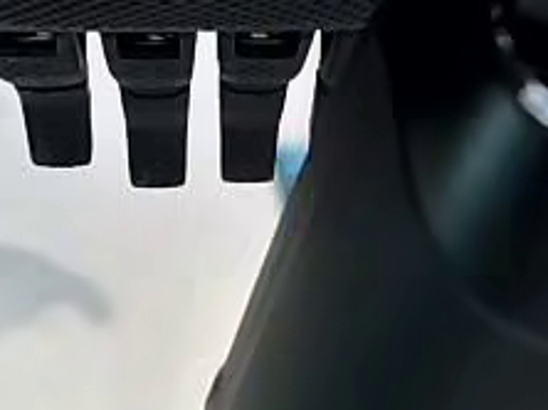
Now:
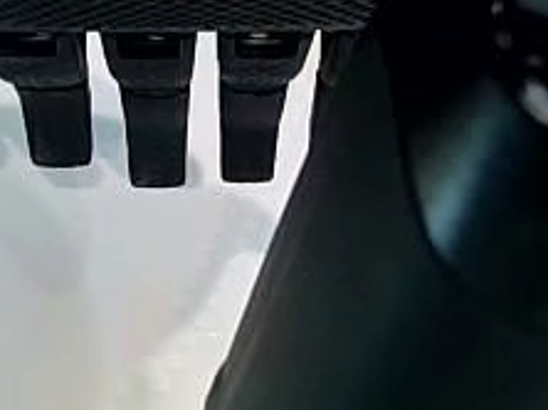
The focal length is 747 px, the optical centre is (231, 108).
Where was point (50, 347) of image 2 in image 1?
out of view
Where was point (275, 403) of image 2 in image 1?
on the gripper
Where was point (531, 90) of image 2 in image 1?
on the gripper
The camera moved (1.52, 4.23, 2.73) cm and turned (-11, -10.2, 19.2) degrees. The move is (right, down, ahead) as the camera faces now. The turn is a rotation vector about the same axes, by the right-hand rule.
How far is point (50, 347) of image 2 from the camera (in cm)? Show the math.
In image 1: out of view, so can't triangulate
Depth: about 21.2 cm
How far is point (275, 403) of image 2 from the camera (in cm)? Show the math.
In image 1: it moves with the camera, so can't triangulate
Depth: about 7.4 cm
